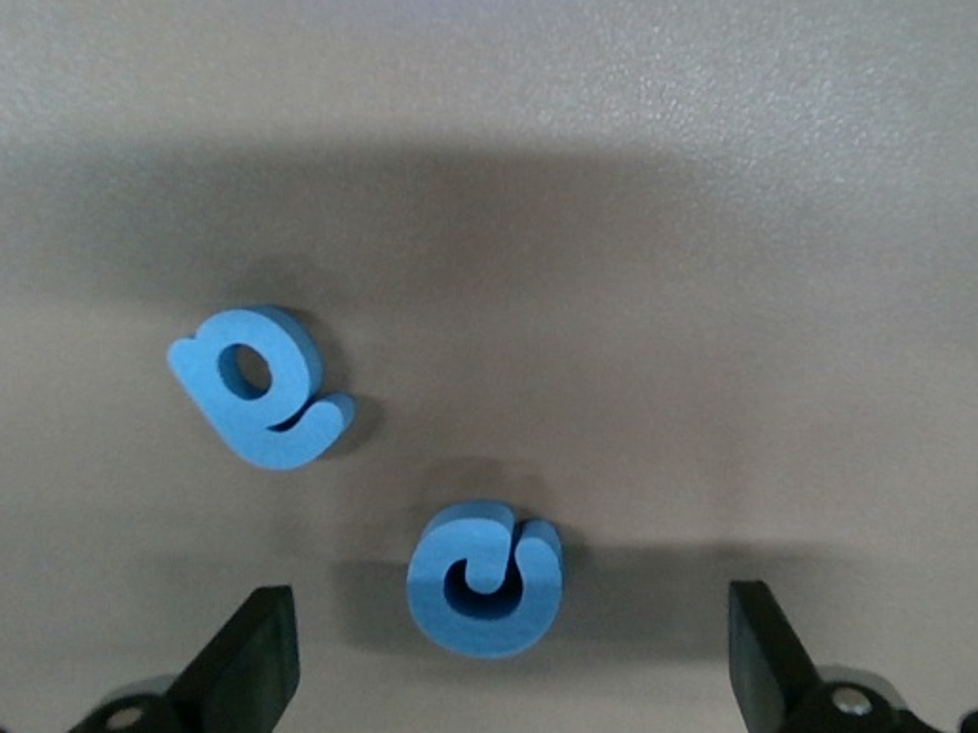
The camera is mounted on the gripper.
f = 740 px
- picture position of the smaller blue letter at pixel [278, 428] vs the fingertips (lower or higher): Higher
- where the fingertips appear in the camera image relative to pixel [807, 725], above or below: Above
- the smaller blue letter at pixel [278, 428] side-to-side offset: Left 4.5 cm
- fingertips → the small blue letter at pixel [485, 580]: 2.0 cm
